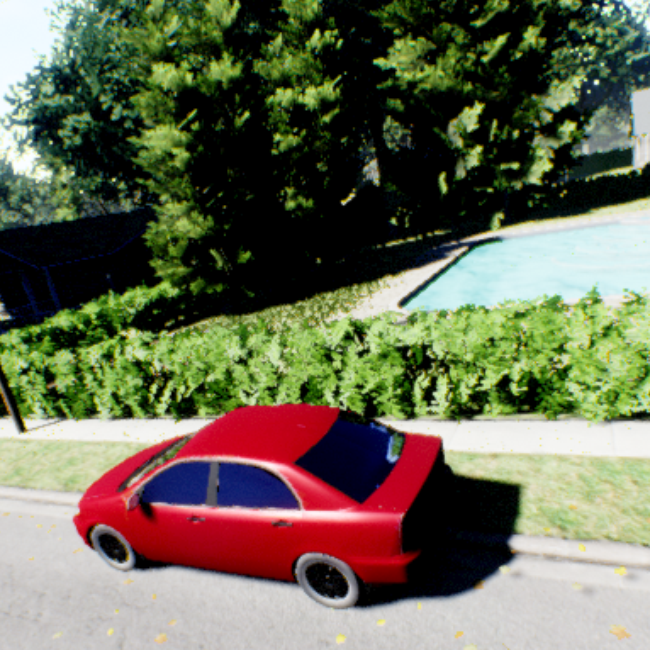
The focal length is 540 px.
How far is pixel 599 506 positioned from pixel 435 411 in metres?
3.82

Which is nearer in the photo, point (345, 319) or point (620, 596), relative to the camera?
point (620, 596)

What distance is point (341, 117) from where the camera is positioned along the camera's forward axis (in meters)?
35.2

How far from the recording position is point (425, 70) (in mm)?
39405

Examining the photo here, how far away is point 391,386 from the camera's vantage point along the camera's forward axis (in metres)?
9.41

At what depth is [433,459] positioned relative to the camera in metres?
5.60

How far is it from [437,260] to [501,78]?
15342 mm

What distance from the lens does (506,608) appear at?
192 inches

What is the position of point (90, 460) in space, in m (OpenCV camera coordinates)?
(-4.54, 2.67, 10.21)

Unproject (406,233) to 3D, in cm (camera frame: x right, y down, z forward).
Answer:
(742, -800, 5128)

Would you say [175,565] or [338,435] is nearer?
[338,435]

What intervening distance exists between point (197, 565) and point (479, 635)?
127 inches

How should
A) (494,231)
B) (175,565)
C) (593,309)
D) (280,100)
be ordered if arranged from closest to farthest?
(175,565) → (593,309) → (280,100) → (494,231)

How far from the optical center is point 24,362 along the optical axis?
13422 millimetres

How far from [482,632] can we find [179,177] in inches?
893

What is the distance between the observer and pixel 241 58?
26.2m

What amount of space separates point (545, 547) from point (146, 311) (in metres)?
20.7

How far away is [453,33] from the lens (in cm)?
3678

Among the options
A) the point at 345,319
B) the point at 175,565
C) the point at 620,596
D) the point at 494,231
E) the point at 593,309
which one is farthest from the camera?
the point at 494,231

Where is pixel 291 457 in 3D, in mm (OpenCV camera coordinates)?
(-349, 1371, 5391)

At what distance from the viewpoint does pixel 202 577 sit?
6.16 metres

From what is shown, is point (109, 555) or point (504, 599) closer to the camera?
point (504, 599)

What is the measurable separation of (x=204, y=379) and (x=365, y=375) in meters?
3.70
